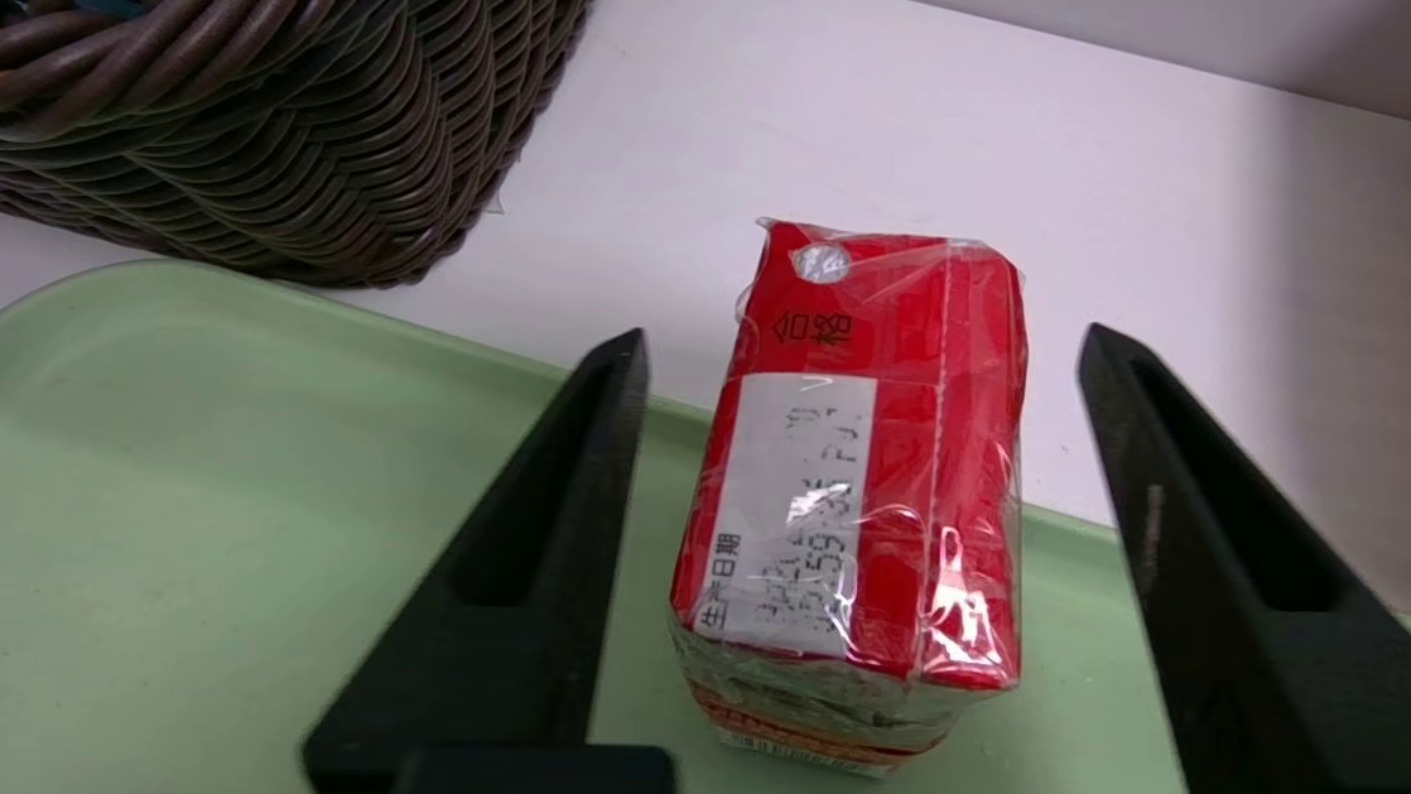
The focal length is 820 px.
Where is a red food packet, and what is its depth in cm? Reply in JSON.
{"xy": [848, 562], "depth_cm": 7.1}
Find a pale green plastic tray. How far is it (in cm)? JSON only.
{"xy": [247, 438], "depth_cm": 17.2}
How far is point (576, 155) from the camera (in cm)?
22.2
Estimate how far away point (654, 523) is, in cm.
16.9
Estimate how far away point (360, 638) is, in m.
0.154
